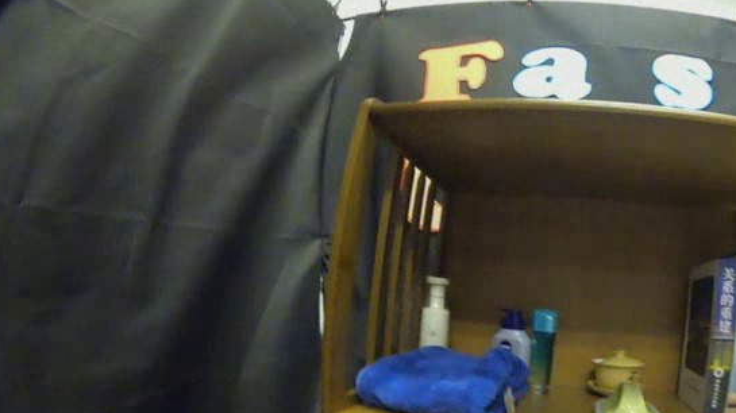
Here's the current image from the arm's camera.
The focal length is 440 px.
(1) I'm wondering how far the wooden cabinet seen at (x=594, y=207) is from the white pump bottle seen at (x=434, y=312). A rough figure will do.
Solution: 361 millimeters
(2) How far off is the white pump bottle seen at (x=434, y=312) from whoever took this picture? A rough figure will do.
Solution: 680 millimeters
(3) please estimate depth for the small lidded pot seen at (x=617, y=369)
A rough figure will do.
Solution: 536 millimeters
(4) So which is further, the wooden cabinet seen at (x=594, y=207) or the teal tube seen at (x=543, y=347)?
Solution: the wooden cabinet
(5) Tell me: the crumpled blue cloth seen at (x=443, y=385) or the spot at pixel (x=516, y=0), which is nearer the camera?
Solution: the crumpled blue cloth seen at (x=443, y=385)
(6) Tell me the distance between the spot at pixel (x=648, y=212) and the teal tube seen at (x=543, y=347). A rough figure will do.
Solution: 343 millimeters
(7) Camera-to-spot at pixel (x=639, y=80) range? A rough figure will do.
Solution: 1219 millimeters
